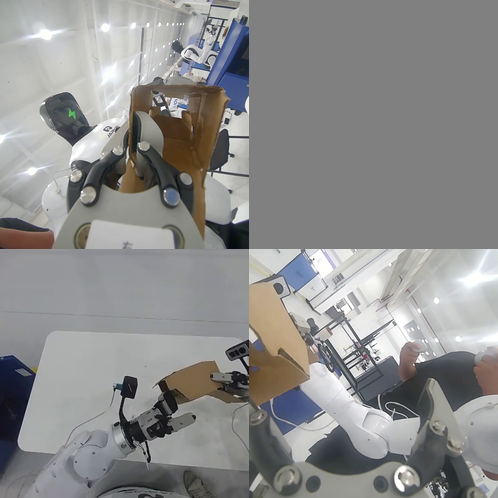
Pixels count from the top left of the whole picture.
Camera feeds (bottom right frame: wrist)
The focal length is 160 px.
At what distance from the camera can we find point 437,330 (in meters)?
7.949

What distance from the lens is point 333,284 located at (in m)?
5.879

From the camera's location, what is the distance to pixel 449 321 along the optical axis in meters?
7.233

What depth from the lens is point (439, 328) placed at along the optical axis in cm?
779.1

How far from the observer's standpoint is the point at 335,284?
5880mm

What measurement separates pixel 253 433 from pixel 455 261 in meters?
7.747

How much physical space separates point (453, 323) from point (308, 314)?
5884mm

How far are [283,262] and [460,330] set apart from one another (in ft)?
22.447

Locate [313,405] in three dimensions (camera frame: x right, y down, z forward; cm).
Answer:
(-25.0, 13.5, 64.9)

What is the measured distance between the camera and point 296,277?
448.0 cm

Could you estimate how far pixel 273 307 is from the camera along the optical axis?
121 mm

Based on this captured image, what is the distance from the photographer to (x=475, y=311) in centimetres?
627.3

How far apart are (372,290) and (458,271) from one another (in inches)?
143.66

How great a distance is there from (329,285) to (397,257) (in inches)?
113.19

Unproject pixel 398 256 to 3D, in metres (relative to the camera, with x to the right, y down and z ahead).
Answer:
(1.005, -4.704, 6.469)

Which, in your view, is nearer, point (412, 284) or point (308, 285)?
point (308, 285)

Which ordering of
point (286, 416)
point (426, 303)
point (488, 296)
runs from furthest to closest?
point (426, 303)
point (488, 296)
point (286, 416)

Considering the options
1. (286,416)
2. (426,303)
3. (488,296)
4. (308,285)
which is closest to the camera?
(286,416)

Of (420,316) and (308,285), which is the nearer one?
(308,285)

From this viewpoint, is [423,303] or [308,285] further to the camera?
[423,303]

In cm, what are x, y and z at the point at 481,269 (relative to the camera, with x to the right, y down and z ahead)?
(354.3, -341.2, 549.1)

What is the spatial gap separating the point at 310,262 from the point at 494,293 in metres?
5.957

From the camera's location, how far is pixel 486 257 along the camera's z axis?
5.222 meters
